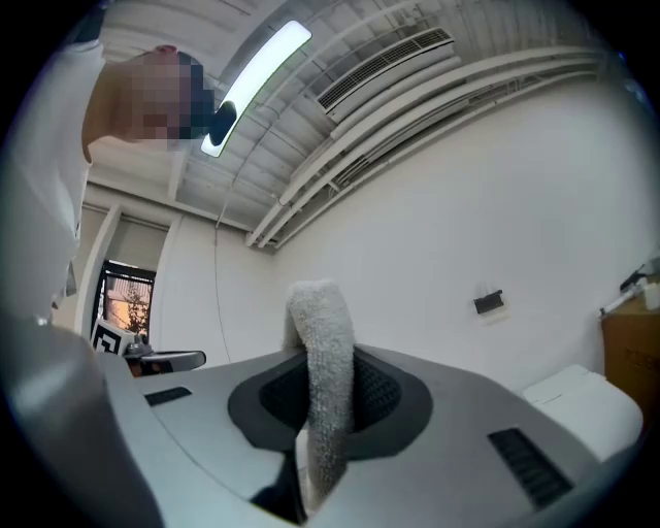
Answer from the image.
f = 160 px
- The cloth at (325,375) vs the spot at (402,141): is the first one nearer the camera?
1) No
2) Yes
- 2
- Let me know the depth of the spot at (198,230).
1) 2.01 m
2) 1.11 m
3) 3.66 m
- 1
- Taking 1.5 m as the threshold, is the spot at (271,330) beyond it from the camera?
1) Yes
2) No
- 1
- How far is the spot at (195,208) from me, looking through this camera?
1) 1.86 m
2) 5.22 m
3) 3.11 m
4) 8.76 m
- 1
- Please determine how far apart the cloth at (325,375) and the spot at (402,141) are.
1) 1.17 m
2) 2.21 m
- 2
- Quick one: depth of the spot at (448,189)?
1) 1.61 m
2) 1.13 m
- 2
